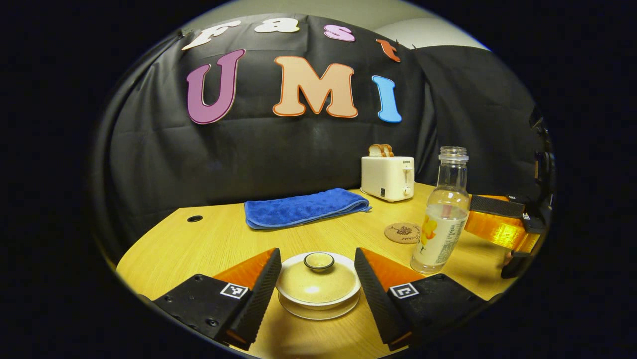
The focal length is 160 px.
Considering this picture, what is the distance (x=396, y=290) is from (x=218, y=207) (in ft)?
1.951

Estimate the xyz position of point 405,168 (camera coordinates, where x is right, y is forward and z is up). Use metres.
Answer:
(0.279, 0.445, 0.049)

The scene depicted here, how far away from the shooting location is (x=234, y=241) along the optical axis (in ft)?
0.918

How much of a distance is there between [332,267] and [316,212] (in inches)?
10.33

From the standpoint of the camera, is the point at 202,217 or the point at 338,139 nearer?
the point at 202,217

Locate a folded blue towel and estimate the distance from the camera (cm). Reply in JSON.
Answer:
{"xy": [304, 208], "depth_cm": 41.3}

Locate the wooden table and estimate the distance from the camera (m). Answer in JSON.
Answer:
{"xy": [198, 240], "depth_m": 0.261}

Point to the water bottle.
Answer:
[445,214]

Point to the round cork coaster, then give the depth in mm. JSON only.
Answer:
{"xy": [402, 233], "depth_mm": 277}

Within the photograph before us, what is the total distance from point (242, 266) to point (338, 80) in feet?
2.384

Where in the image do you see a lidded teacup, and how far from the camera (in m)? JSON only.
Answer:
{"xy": [318, 281], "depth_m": 0.114}

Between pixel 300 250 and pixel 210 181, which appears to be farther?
pixel 210 181

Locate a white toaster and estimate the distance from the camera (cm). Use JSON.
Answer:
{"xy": [388, 177], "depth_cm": 46.7}

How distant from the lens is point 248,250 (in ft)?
0.833

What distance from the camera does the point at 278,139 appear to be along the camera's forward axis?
535 millimetres

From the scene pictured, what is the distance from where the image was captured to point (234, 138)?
49.0cm

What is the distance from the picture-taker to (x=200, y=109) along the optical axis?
40.0 cm

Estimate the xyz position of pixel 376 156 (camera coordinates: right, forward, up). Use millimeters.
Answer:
(215, 537, 104)

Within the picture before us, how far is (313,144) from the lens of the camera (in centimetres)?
57.5

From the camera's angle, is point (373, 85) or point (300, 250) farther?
point (373, 85)

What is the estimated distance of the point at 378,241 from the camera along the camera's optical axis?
0.268 metres

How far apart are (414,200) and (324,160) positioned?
376 millimetres

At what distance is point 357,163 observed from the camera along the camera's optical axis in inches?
24.95
